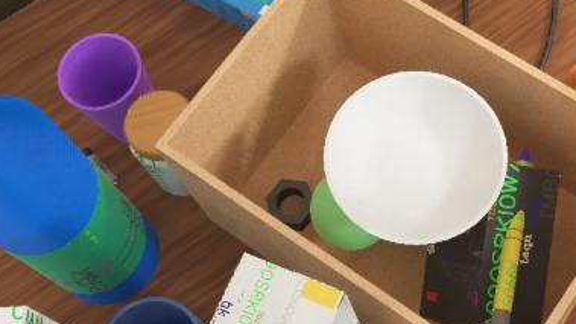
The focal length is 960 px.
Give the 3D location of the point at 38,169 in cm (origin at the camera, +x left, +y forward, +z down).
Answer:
(15.5, 62.3, 0.5)

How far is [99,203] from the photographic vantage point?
709mm

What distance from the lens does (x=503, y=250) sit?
686mm

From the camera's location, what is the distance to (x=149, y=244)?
2.696 ft

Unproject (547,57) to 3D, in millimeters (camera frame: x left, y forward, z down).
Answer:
(-234, 854, -95)

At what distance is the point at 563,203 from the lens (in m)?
0.803

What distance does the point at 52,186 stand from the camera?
637mm

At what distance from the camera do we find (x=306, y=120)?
0.869 meters

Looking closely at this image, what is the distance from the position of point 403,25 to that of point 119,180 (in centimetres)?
29.9

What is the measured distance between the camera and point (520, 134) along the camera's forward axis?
77.1 cm

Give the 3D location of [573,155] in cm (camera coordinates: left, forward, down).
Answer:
(-22.3, 73.7, -0.5)

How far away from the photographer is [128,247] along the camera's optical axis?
2.545 feet

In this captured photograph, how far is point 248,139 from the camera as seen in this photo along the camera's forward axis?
2.654 ft
